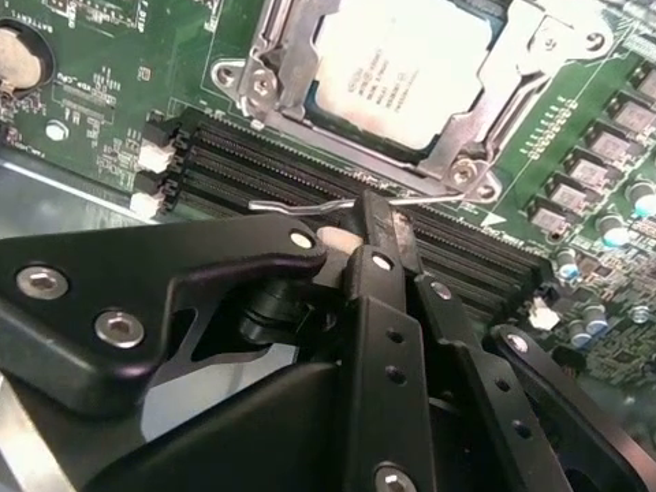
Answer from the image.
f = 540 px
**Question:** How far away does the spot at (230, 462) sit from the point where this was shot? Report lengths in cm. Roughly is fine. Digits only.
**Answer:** 6

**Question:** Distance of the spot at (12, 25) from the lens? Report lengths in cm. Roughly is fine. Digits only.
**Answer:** 17

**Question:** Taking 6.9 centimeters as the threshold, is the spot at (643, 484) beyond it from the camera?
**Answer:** yes

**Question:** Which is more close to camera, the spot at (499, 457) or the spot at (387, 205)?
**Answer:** spot at (499, 457)

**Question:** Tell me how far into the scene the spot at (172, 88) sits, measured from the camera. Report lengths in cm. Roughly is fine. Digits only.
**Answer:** 18

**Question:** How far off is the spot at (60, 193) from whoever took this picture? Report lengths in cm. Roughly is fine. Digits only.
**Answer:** 20

